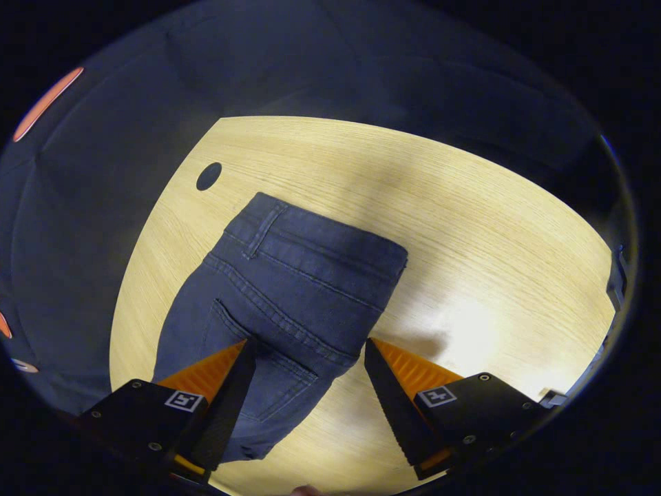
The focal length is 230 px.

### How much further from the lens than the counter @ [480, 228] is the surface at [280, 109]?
14.9 centimetres, approximately.

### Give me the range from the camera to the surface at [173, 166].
Somewhere near 33.2 centimetres.

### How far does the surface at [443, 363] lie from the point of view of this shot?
13.9 centimetres or so.

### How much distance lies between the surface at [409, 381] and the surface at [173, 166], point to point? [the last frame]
Around 50.2 centimetres, point to point.

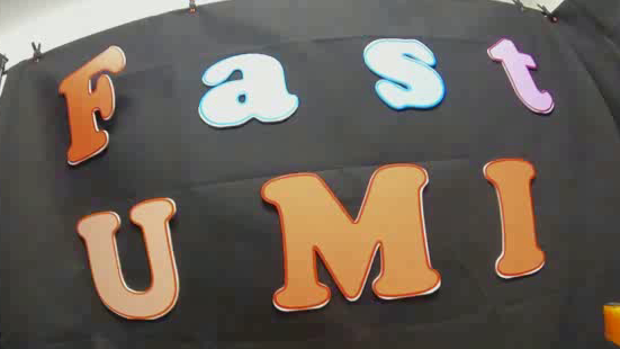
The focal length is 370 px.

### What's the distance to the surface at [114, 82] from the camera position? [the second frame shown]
92.9 centimetres, roughly.

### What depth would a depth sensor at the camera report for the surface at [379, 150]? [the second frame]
I'd estimate 88.2 centimetres.

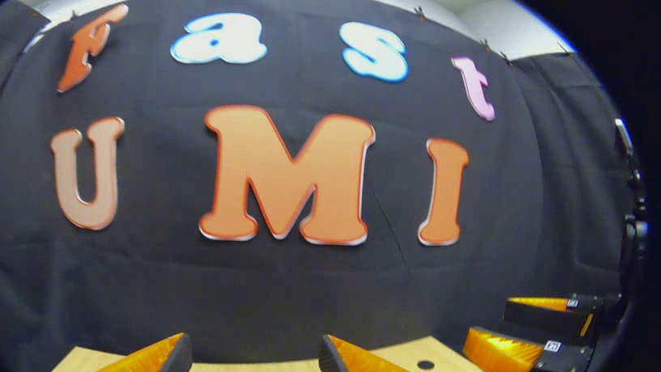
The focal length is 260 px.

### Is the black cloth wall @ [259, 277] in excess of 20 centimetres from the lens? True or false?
True.

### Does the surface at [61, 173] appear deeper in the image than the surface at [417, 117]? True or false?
False.

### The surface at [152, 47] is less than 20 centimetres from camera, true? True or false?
False.

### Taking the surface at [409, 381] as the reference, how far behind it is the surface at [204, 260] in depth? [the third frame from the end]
by 13.9 centimetres

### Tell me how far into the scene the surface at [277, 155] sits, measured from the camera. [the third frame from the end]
Approximately 26.0 centimetres.

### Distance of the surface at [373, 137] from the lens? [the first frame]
That's 23.0 centimetres.

